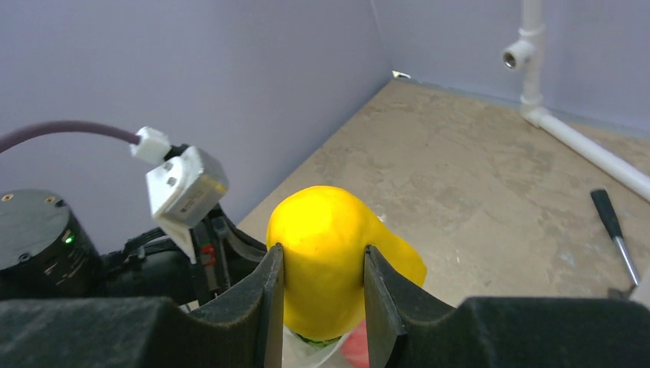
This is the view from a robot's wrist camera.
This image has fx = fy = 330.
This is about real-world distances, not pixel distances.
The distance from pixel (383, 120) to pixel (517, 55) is 0.321 meters.
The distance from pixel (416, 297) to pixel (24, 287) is 0.209 meters.
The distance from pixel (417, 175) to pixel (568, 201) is 0.241 meters.
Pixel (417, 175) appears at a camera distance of 0.633 meters.
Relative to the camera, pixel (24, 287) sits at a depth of 0.178 meters.
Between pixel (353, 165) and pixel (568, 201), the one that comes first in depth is pixel (568, 201).
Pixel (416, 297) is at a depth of 0.094 meters.
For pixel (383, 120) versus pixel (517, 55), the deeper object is pixel (383, 120).
